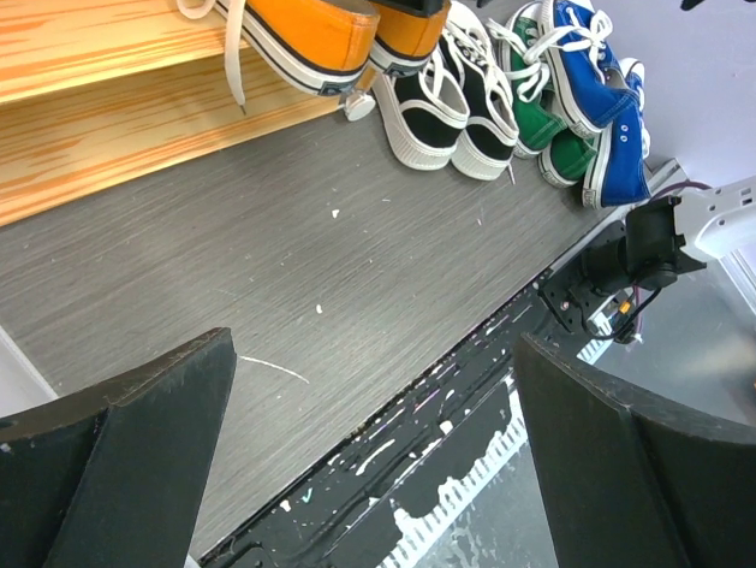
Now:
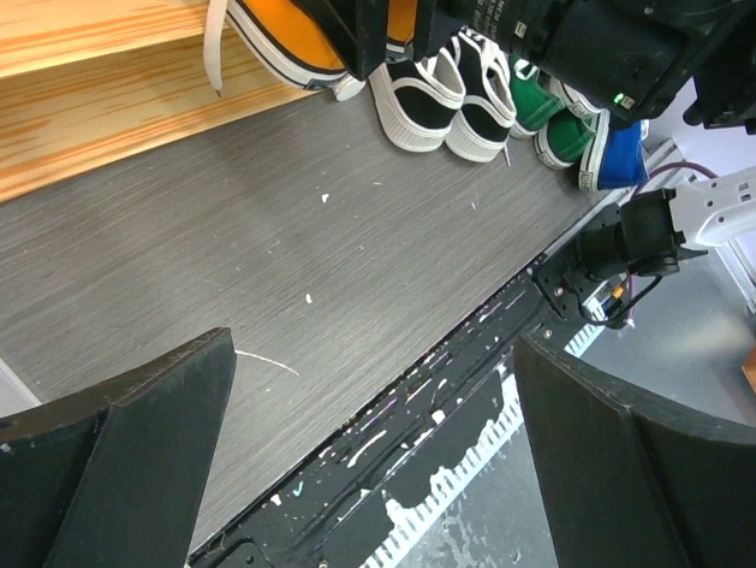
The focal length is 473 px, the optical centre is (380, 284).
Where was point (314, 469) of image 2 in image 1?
[323, 477]
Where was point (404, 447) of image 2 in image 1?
[412, 456]
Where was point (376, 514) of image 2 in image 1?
[385, 523]
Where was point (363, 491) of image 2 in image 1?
[371, 499]
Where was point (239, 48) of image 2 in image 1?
[259, 71]
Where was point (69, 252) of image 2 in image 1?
[92, 261]
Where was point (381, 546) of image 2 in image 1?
[389, 556]
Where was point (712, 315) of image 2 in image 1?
[721, 333]
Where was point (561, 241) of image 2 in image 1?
[567, 256]
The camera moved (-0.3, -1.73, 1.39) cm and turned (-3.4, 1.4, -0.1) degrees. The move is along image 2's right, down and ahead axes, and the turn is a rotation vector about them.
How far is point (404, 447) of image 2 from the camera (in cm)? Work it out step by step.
In image 1: (412, 456)
Lens distortion: small
Corrected for the turn = (412, 456) rotated by (3.4, -1.4, 0.1) degrees = (400, 425)
Parallax in y = 425 - 447 = -22 px
Pixels from centre = 425 - 284 = 141 px
Depth = (focal length * move down - pixels from centre * move ahead) / parallax = (473 * (-1.73) - 141 * 1.39) / (-22) = (-818.29 - 195.99) / (-22) = -1014.28 / (-22) = 46.1 cm
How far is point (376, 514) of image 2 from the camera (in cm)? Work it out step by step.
In image 1: (385, 523)
Lens distortion: small
Corrected for the turn = (385, 523) rotated by (3.4, -1.4, 0.1) degrees = (373, 489)
Parallax in y = 489 - 514 = -25 px
Pixels from centre = 489 - 284 = 205 px
Depth = (focal length * move down - pixels from centre * move ahead) / parallax = (473 * (-1.73) - 205 * 1.39) / (-25) = (-818.29 - 284.95) / (-25) = -1103.24 / (-25) = 44.1 cm
